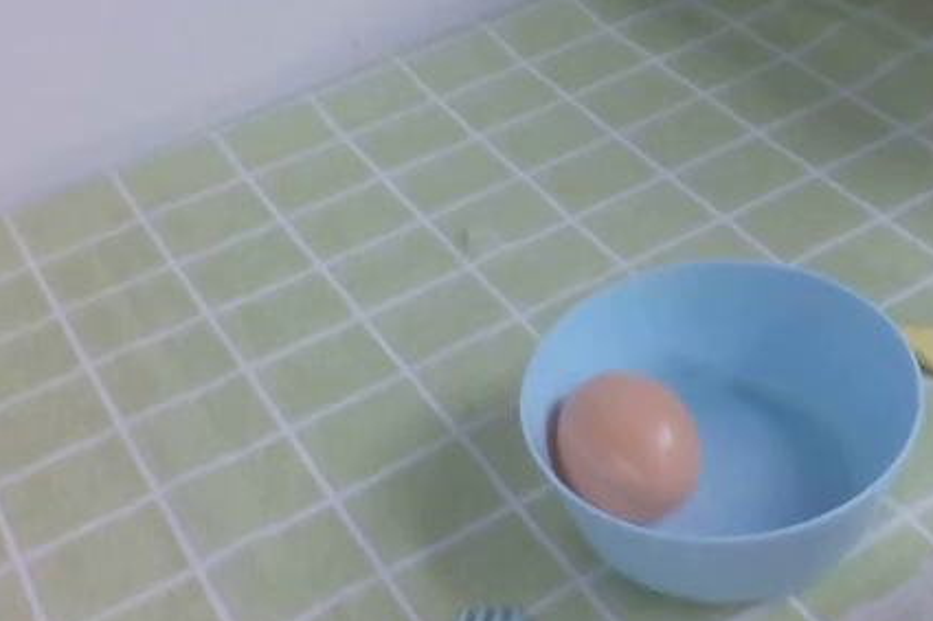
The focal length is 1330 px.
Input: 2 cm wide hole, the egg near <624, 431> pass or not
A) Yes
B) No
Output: B) No
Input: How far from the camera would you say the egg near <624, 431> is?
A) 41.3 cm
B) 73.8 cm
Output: A) 41.3 cm
